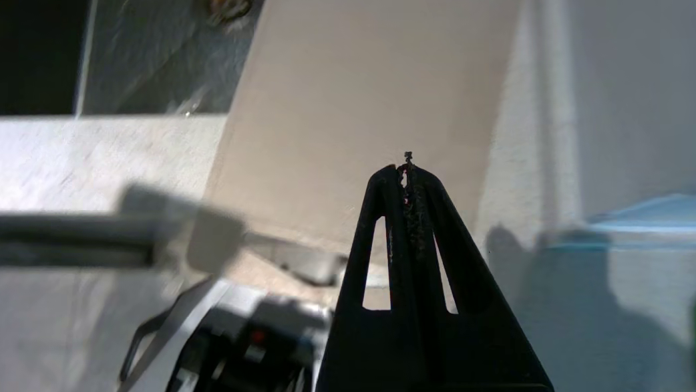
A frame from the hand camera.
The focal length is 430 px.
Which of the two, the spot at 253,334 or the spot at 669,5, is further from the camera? The spot at 253,334
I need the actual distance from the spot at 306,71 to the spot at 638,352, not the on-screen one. About 412mm
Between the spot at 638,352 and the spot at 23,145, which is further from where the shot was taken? The spot at 23,145
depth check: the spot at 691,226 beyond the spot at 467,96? No
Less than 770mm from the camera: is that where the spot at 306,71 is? Yes
